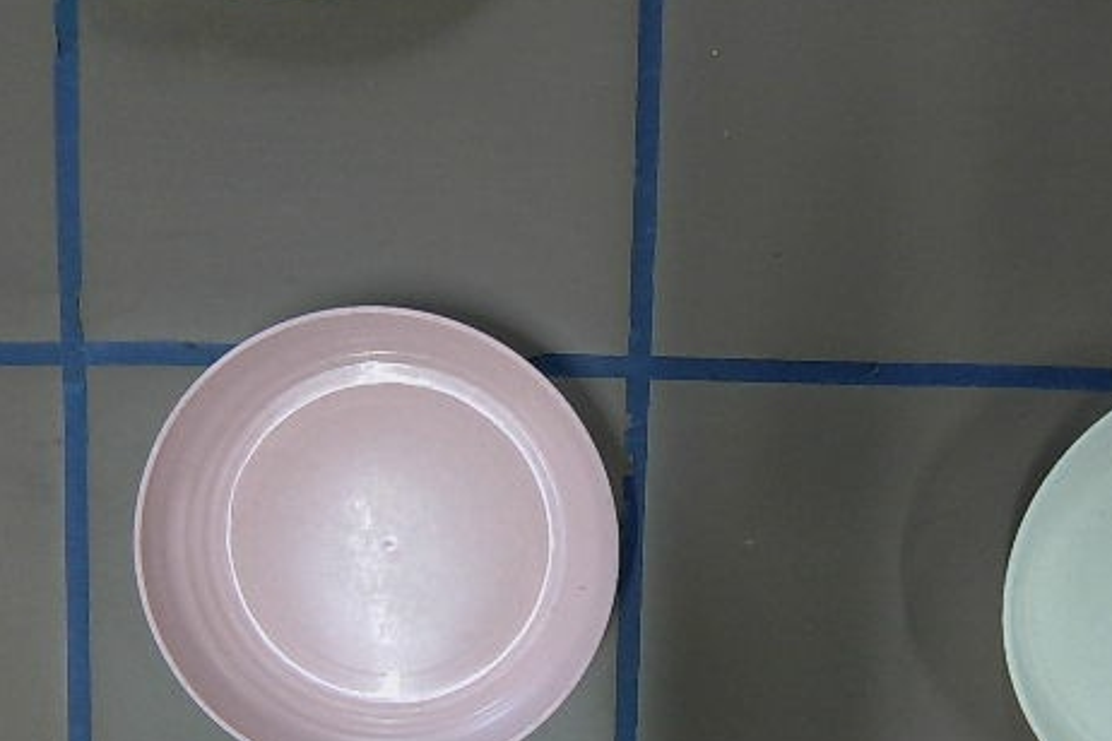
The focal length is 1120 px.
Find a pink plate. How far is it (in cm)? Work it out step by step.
Location: (376, 535)
Edge pixels: (135, 546), (617, 546)
Apparent span = 617 - 135 = 482 px
True span ≈ 20.5 cm
Depth = focal length · true span / apparent span = 1120 · 20.5 / 482 = 47.6 cm
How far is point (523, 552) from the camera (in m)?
0.490
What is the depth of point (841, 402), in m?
0.484
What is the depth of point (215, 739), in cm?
50.2
